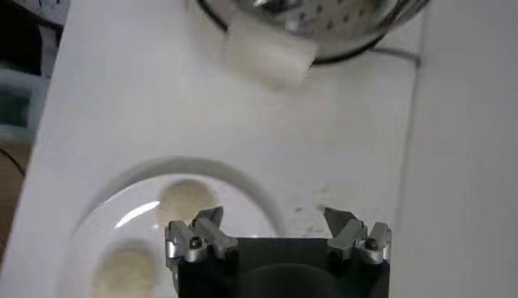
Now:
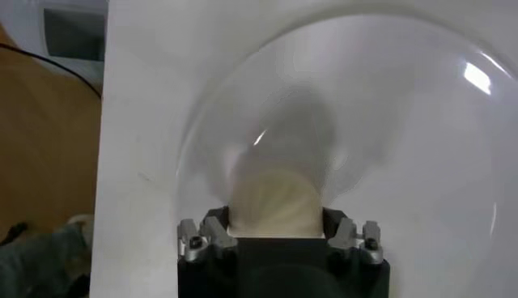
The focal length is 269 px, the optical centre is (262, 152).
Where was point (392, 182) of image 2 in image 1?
hidden
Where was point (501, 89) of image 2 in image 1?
[256, 212]
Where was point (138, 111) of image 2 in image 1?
[41, 216]
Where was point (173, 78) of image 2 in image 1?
[69, 197]
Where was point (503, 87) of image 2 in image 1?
[257, 211]
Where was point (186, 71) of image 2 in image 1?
[78, 192]
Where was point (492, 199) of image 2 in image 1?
hidden
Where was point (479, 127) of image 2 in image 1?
[248, 231]
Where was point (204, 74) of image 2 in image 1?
[90, 195]
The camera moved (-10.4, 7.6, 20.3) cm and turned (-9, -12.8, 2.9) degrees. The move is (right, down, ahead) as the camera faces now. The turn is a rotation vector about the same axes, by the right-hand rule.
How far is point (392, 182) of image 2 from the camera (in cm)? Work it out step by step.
Same point in image 1: hidden, so can't triangulate
Estimated depth ≈ 23.7 cm
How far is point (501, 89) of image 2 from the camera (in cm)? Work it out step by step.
Same point in image 1: (256, 212)
Lens distortion: small
With the camera's turn undone = (256, 212) rotated by (9, 12.8, -2.9) degrees = (318, 168)
Parallax in x = 318 − 501 = -183 px
Pixels from centre = 318 − 262 = 56 px
Depth = (focal length × move right − pixels from centre × move ahead) / parallax = (269 × (-10.4) − 56 × 20.3) / (-183) = (-2797.6 − 1136.8) / (-183) = -3934.4 / (-183) = 21.5 cm
